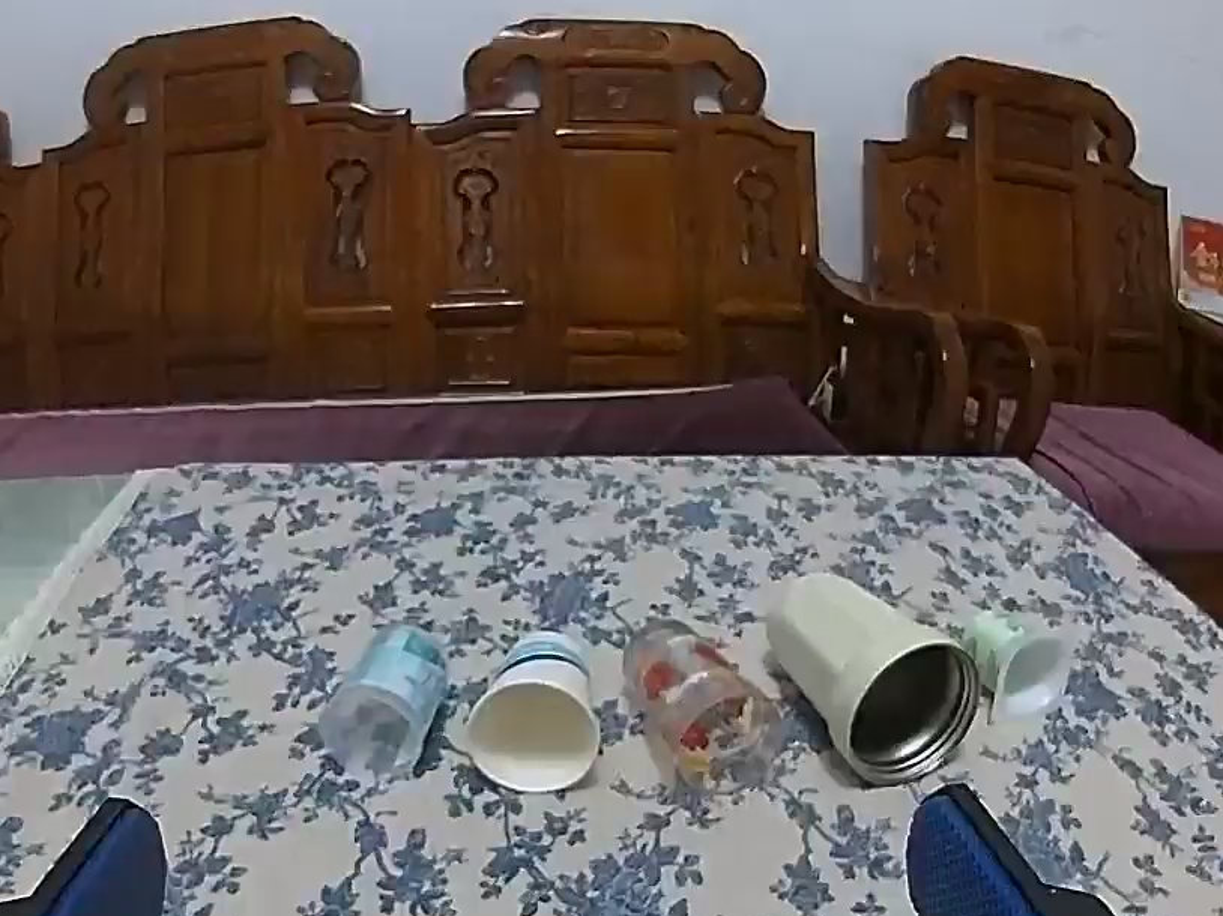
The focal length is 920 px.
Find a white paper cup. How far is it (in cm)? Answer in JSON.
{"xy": [537, 729], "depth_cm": 49.0}
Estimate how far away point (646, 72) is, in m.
1.457
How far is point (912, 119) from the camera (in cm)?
149.7
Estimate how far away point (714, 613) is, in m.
0.675
